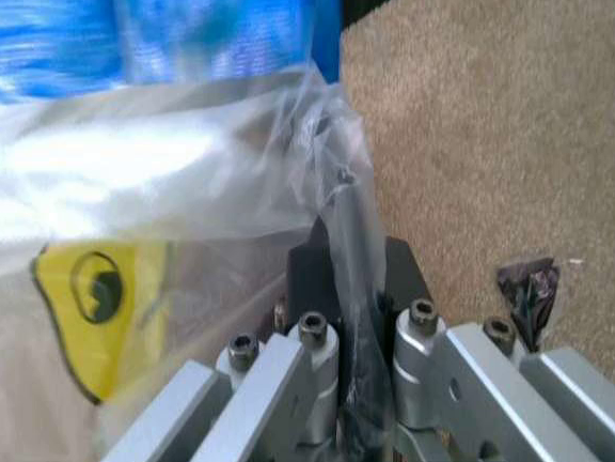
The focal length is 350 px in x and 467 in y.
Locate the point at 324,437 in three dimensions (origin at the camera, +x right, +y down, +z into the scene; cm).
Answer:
(0.4, 4.3, 9.5)

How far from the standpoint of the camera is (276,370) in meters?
0.073

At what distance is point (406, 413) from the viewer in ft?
0.309

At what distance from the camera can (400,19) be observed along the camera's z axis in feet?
1.394

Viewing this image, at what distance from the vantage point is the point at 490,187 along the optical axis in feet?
1.086

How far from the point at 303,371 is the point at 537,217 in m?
0.307

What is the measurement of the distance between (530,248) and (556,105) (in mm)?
108

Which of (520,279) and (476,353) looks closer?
(476,353)

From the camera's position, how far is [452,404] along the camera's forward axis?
0.263 ft

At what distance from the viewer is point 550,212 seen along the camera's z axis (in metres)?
0.302

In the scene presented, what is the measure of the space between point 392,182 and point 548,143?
0.473ft

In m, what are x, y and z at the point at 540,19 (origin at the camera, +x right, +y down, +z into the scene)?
(0.236, -0.160, 0.351)

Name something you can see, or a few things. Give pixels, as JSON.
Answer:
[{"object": "blue strip", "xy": [209, 21]}, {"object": "film", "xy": [332, 178]}]

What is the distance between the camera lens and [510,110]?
0.342m

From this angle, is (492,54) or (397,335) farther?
(492,54)

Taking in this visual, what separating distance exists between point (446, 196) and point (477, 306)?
0.284 feet

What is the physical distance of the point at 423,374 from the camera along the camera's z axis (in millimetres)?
89

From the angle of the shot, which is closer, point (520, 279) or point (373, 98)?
point (520, 279)
